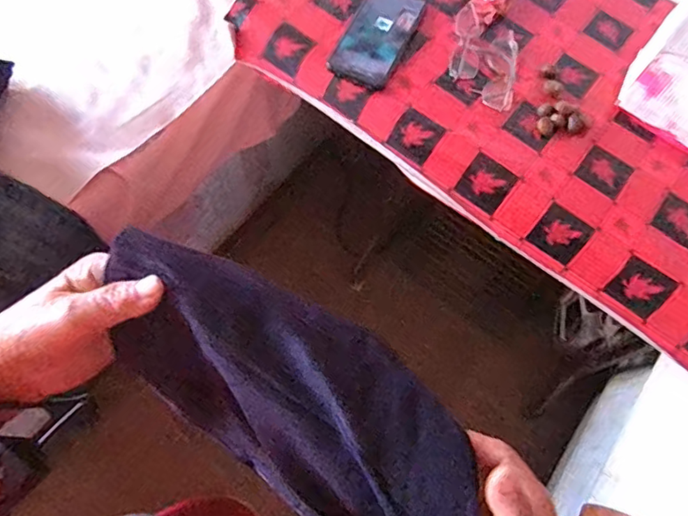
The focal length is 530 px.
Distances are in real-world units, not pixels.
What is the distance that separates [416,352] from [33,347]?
3.785 feet

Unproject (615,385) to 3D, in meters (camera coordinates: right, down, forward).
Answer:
(0.529, 0.248, 1.042)

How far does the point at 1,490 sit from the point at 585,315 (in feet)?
2.842

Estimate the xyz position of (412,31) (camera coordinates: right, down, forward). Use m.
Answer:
(0.089, -0.294, 0.676)

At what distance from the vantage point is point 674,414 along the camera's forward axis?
2.324 feet

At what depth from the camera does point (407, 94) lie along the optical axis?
64.2 cm

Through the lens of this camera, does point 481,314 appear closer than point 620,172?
No

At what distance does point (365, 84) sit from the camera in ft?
2.114

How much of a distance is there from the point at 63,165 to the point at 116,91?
0.402ft

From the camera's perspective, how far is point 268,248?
140.0cm

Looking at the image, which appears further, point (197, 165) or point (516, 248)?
point (197, 165)

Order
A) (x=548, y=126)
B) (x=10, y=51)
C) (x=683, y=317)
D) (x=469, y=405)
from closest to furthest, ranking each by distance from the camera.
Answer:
(x=683, y=317), (x=548, y=126), (x=10, y=51), (x=469, y=405)

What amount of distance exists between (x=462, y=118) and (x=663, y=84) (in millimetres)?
225

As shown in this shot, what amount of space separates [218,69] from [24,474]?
0.569 metres

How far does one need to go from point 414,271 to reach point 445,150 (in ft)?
2.573

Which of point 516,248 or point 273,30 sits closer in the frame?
point 516,248

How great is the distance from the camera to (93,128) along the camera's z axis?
0.679m

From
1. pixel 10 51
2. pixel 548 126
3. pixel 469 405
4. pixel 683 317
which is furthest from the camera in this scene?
pixel 469 405

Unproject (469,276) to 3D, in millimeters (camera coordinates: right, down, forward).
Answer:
(319, 44, 1343)

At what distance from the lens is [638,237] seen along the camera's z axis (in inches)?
23.07

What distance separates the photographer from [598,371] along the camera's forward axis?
106.7cm

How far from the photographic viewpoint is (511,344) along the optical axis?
128.4 centimetres

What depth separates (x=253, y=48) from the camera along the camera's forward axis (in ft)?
2.238
